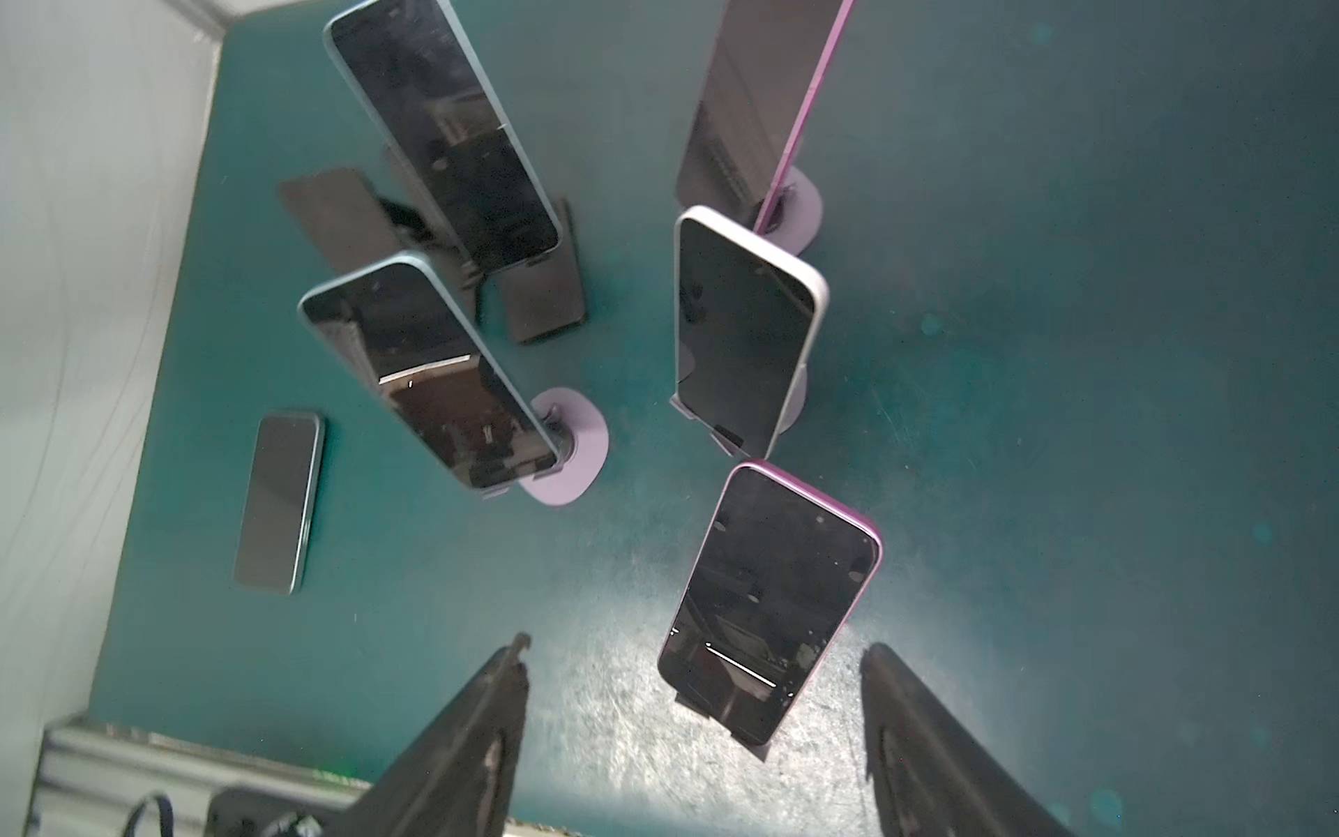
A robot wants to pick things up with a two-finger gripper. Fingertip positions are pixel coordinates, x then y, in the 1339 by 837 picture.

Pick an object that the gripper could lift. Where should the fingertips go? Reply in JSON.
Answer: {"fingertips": [[680, 565], [838, 668]]}

